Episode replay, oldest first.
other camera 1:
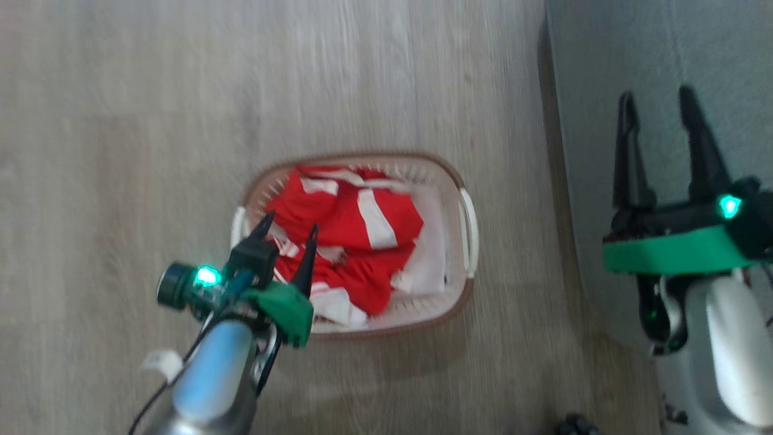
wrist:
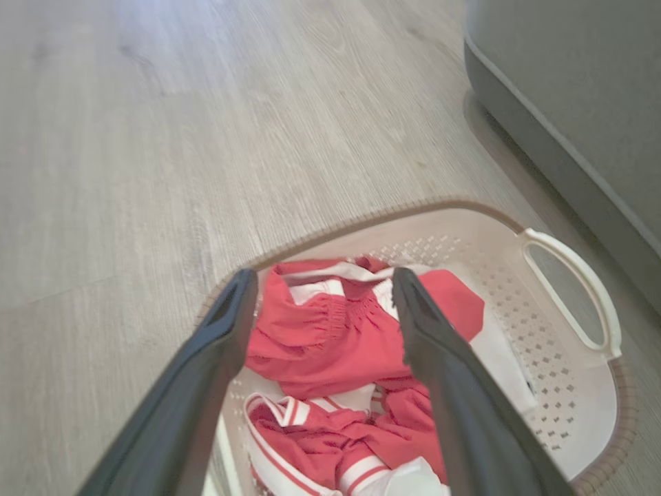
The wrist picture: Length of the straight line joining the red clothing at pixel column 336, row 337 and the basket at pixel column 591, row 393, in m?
0.203
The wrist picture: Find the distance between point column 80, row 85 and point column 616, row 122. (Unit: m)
0.790
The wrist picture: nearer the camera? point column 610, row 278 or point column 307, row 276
point column 307, row 276
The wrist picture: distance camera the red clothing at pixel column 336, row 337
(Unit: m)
0.273
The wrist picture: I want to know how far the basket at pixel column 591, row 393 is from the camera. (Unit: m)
0.255
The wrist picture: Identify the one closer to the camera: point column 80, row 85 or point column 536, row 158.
point column 536, row 158
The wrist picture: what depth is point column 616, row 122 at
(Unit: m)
0.317
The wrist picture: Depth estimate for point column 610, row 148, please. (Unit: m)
0.331
